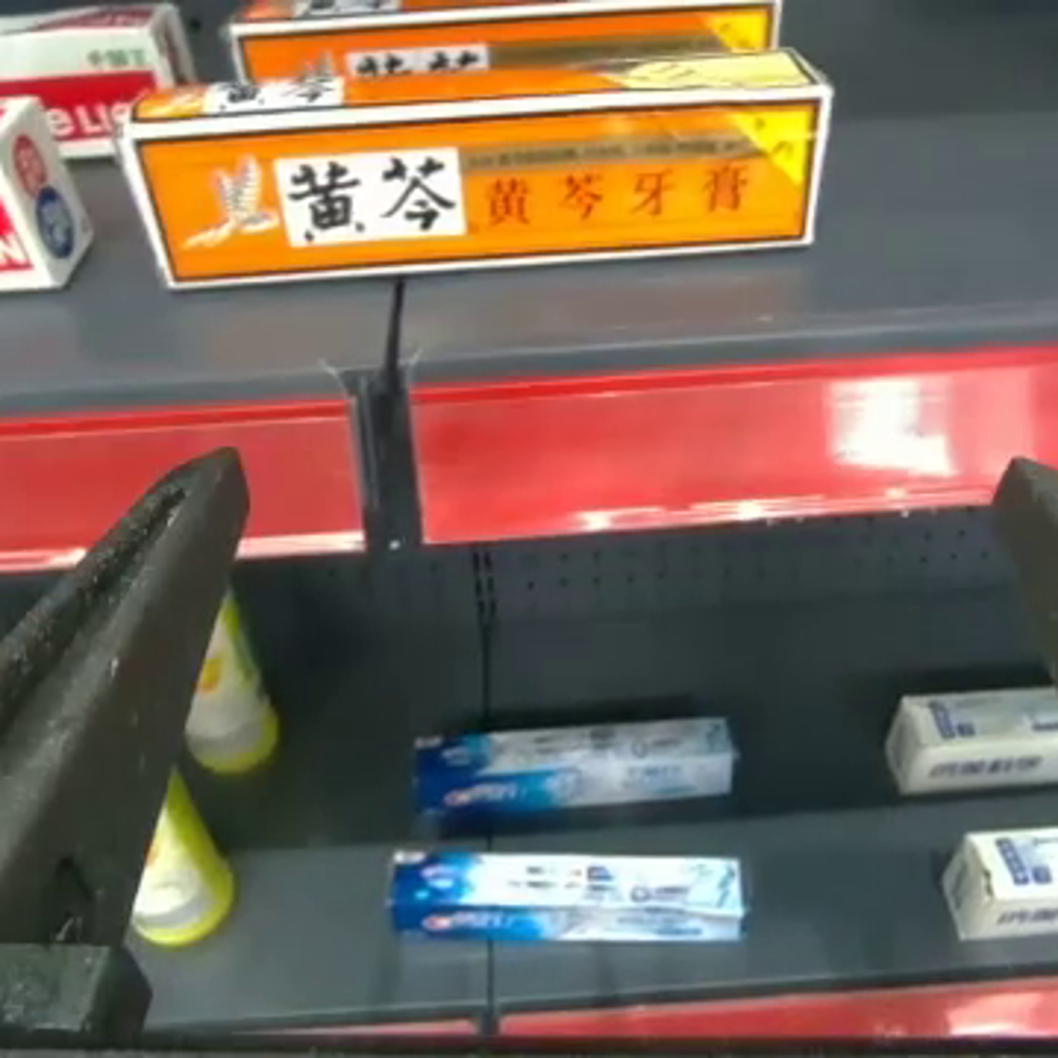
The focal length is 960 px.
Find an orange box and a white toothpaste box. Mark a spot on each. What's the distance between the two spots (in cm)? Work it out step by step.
Orange box: at (318, 177), depth ≈ 26.2 cm
White toothpaste box: at (1035, 883), depth ≈ 52.5 cm
Gap across the image ≈ 43.9 cm
Depth gap = 52.5 − 26.2 = 26.3 cm
Total distance = √(gap across the image² + depth gap²) = √(43.9² + 26.3²) = 51.2 cm
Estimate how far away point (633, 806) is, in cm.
63.2
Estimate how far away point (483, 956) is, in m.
0.57
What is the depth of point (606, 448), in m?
0.25
